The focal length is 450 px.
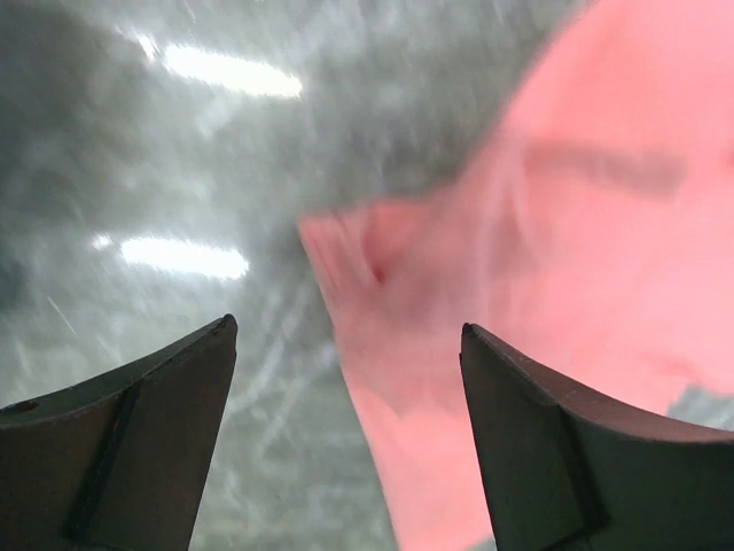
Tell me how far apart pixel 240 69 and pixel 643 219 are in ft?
0.730

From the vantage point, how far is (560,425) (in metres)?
0.074

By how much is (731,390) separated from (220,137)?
1.151 feet

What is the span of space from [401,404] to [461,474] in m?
0.072

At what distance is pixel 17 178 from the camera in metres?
0.202

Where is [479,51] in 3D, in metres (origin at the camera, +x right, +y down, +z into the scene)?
(0.053, -0.106, 0.208)

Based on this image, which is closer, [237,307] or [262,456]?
[237,307]

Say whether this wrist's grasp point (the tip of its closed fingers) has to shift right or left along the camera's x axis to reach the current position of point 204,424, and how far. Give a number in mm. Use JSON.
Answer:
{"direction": "left", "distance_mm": 38}

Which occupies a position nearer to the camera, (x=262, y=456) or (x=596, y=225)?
(x=596, y=225)

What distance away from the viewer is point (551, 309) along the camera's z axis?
0.828 ft

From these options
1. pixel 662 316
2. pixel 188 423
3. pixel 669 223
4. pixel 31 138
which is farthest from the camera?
pixel 662 316

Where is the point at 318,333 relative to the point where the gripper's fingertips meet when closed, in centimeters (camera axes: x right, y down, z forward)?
(-2.0, 1.2, 9.6)

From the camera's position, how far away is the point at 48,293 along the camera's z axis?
221 millimetres

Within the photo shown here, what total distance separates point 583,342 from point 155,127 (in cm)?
25.8

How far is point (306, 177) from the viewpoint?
0.714 feet

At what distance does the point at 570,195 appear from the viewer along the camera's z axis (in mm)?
228

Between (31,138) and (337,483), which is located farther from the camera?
(337,483)

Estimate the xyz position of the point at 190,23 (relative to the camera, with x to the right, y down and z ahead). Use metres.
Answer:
(-0.075, -0.109, 0.190)

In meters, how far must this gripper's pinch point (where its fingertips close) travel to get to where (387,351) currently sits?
0.101

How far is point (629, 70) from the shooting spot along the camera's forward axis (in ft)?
0.700

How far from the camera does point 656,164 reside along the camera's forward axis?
0.767 ft

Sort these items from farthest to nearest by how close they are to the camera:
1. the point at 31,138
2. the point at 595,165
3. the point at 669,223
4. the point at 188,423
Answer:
the point at 669,223 → the point at 595,165 → the point at 31,138 → the point at 188,423

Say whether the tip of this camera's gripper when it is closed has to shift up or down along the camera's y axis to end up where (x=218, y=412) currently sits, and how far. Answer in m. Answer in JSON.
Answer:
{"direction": "down", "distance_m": 0.023}

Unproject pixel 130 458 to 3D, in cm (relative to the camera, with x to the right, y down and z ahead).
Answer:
(-4.4, 3.4, 8.4)

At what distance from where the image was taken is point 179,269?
0.738 ft

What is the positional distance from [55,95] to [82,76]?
0.048 feet

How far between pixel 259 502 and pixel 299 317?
0.129 meters
